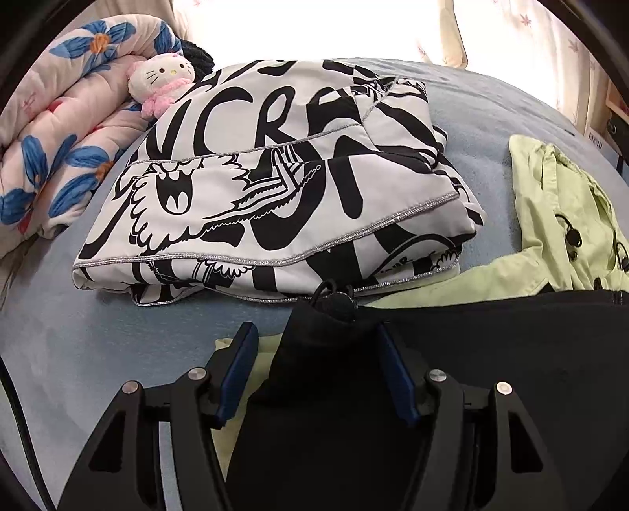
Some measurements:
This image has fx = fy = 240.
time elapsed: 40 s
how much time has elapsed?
40 seconds have elapsed.
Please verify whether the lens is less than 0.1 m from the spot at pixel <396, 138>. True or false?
False
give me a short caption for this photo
a robot gripper reaches over black fabric beside a folded black-and-white print and some light green clothing.
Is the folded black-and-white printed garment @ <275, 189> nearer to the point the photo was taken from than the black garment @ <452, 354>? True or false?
False
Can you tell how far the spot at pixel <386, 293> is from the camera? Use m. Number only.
0.125
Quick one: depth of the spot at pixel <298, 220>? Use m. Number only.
0.135
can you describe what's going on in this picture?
a two-jawed black gripper is positioned over some black fabric on a blue-grey bedlike surface. a folded black-and-white printed piece sits in the middle, with light green fabric to the right. a floral padded blanket and a small hello kitty plush are at the upper left, near bright curtains.
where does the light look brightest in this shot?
it's brightest at the top, where the curtains look washed out.
